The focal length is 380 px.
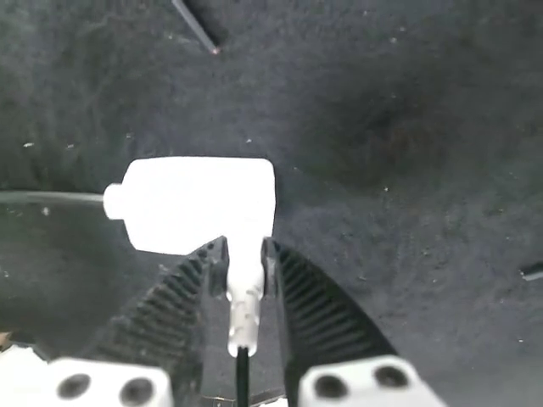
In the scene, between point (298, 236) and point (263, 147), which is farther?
point (298, 236)

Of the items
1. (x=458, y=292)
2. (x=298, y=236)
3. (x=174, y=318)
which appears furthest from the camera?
(x=458, y=292)

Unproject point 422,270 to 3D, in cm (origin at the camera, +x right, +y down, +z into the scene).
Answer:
(6.7, 3.1, 16.8)

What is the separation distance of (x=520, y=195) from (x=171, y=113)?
125mm

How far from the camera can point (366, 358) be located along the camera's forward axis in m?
0.08

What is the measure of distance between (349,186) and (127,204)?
7.8 centimetres

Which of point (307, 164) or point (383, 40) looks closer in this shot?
point (383, 40)

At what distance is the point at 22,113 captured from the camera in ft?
0.39

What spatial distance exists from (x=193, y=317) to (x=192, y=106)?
0.200 feet

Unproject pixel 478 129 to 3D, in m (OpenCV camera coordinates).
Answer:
(0.066, -0.022, 0.121)

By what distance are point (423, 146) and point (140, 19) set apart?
0.302ft

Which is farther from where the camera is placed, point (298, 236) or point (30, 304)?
point (30, 304)

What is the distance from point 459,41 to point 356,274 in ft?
0.33

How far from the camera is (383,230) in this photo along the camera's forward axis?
0.497 ft

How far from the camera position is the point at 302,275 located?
111 mm

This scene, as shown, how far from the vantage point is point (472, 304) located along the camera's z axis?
185mm

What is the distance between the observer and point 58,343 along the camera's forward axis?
0.694 feet

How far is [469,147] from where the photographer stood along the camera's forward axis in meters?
0.13

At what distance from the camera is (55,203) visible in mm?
143

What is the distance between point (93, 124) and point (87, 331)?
5.13 inches

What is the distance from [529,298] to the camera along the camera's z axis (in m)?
0.18

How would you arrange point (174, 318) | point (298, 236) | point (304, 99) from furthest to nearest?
point (298, 236), point (304, 99), point (174, 318)

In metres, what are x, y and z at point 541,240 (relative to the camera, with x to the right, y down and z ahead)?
(0.111, 0.017, 0.155)
